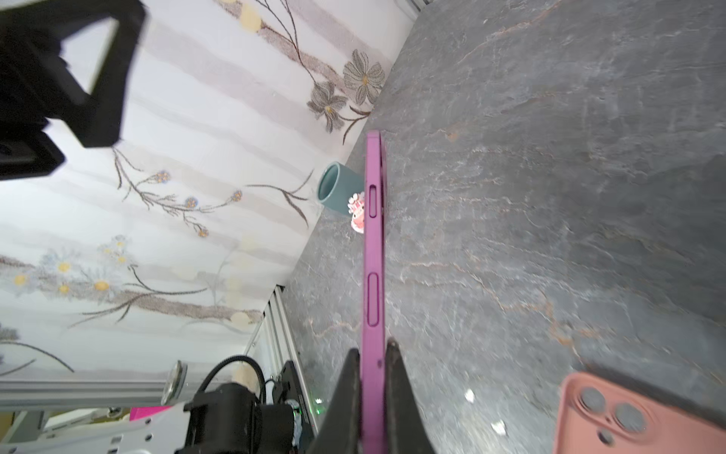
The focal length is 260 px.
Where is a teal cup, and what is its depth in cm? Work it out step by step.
Location: (341, 183)
Endpoints: (327, 207), (350, 169)
Apparent size = √((350 - 327)² + (207 - 169)²) = 44 px
Physical size ≈ 7.3 cm
Distance from the camera = focal length · physical size / apparent size = 260 · 7.3 / 44 = 43.1 cm
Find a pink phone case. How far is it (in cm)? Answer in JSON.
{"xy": [374, 317], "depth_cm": 8.6}
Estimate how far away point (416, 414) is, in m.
0.064
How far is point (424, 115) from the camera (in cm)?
42.8
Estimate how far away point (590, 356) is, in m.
0.182
